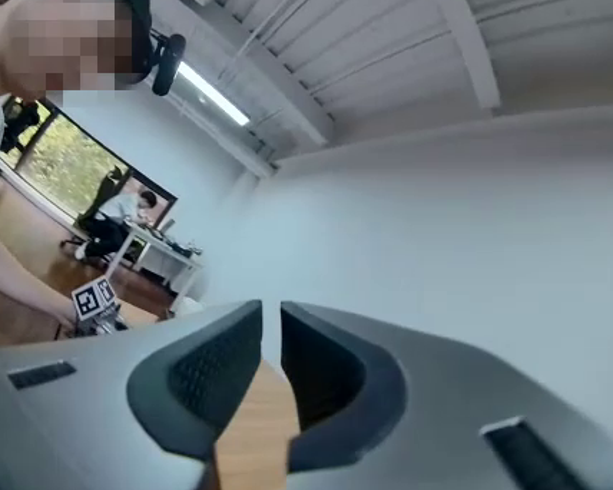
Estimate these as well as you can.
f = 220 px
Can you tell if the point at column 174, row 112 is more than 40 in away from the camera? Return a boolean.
true
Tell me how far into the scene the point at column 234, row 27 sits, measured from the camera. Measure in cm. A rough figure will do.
130
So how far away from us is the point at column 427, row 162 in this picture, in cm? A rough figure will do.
150
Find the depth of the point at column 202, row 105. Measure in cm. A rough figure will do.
236
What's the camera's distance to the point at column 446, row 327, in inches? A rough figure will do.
41
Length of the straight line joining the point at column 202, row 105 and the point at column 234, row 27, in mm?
1341
